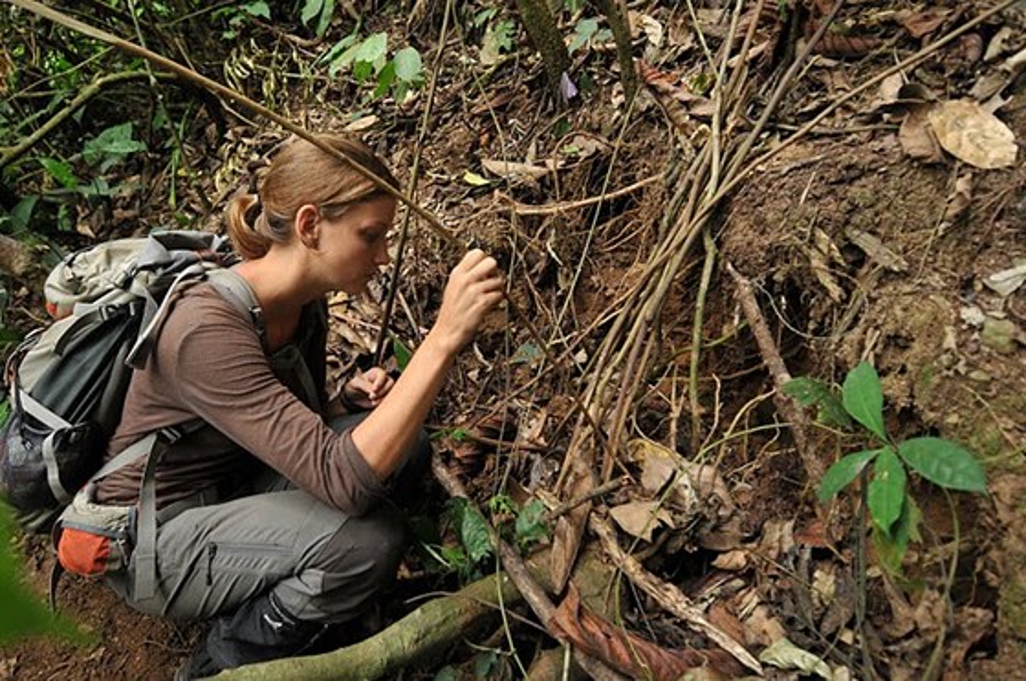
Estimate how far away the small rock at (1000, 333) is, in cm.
186.4
